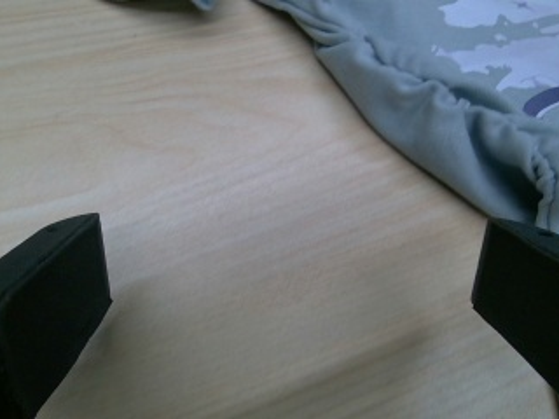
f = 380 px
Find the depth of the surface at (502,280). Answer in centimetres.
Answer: 8.3 centimetres
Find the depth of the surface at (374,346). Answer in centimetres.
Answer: 10.6 centimetres
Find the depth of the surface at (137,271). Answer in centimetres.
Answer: 10.5 centimetres
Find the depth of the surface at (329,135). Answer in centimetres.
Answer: 13.6 centimetres
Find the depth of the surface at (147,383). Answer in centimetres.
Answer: 9.3 centimetres
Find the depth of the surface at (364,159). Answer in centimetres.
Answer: 13.3 centimetres
